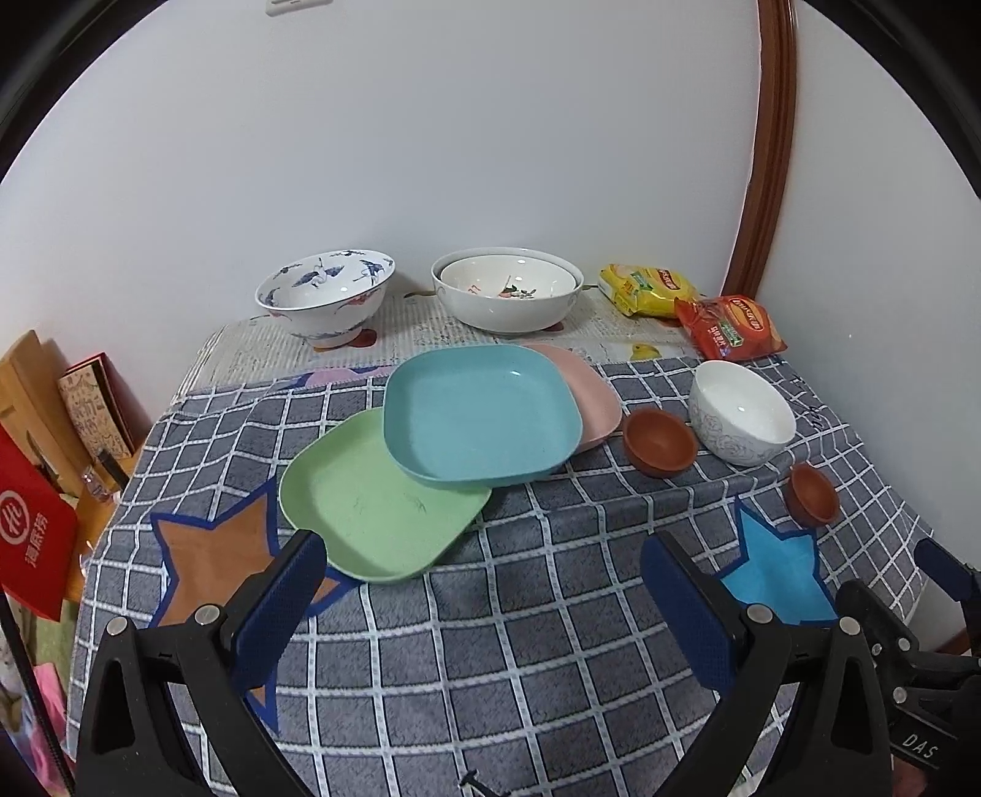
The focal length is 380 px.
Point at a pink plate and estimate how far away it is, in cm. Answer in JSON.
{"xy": [598, 402], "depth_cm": 35.0}
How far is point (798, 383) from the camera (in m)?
0.43
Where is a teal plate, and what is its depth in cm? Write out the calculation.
Pixel: (492, 416)
Endpoints: (383, 424), (577, 409)
Span in the image = sqrt((577 - 383)**2 + (424 - 409)**2) = 195 px
Physical span ~ 14.3 cm
Distance from the camera = focal length * physical span / span in the image = 380 * 14.3 / 195 = 27.9 cm
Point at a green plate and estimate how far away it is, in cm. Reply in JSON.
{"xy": [383, 524], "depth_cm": 26.5}
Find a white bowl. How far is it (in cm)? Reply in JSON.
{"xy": [338, 311], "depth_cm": 37.1}
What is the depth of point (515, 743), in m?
0.16
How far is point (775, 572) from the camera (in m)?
0.23
